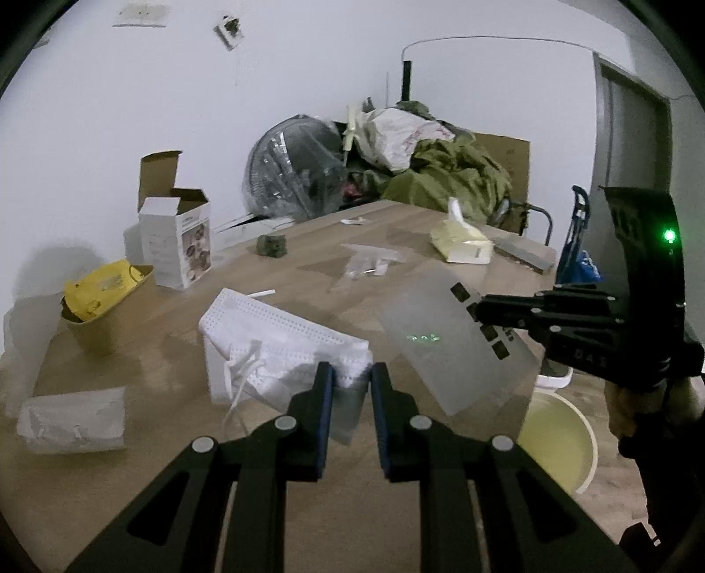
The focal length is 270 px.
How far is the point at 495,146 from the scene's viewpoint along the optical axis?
1.523 m

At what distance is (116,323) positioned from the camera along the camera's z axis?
0.809 feet

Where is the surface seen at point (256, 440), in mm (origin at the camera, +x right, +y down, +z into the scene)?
(-26, 40, 67)

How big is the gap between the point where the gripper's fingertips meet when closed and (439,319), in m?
0.095

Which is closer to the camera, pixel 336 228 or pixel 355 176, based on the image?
pixel 336 228

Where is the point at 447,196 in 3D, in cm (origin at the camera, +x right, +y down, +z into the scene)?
(32.4, -33.9, 79.8)

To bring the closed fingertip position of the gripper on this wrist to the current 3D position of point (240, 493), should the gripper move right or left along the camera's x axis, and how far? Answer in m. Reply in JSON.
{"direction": "left", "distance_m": 0.025}

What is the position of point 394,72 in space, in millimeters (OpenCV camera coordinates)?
(342, -1689, 1461)

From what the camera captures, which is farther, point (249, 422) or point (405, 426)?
point (249, 422)

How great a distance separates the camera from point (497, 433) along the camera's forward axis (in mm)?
192

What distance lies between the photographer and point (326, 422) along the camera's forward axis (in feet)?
0.267

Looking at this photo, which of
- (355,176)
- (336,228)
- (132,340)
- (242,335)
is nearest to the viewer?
(242,335)

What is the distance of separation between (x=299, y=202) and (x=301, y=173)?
99 mm

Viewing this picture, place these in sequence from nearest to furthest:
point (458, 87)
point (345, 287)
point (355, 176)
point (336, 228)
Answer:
1. point (345, 287)
2. point (336, 228)
3. point (355, 176)
4. point (458, 87)

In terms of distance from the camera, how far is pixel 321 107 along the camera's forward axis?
3.166 feet

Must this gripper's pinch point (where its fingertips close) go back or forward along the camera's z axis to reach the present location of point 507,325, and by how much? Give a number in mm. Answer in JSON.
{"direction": "forward", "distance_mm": 31}

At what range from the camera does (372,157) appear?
0.934 metres

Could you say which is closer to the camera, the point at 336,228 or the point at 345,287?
the point at 345,287

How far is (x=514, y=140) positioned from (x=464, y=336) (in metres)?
2.031

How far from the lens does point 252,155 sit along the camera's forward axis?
74.5 cm

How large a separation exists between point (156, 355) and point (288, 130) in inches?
30.93

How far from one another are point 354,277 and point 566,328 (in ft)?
1.091

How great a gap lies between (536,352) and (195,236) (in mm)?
513

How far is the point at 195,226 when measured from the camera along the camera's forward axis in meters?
0.365

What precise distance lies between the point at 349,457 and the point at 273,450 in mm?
144

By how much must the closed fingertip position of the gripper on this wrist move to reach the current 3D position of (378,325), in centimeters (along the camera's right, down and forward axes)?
(3.7, -0.4, 19.2)

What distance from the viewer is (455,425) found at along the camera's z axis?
0.668ft
